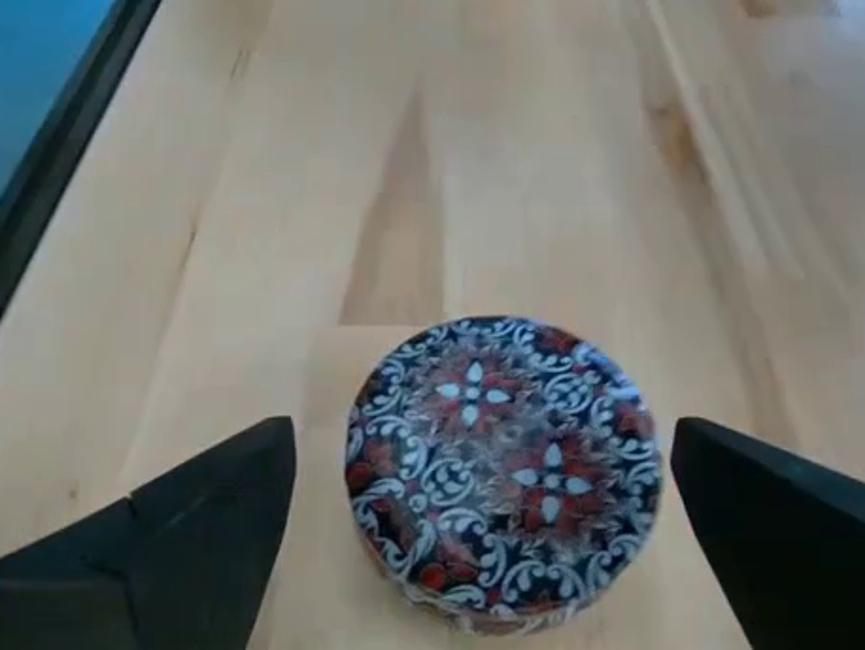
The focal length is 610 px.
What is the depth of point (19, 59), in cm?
25.3
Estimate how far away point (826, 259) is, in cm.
19.0
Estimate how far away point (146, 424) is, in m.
0.16
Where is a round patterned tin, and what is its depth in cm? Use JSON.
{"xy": [497, 463], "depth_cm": 10.9}
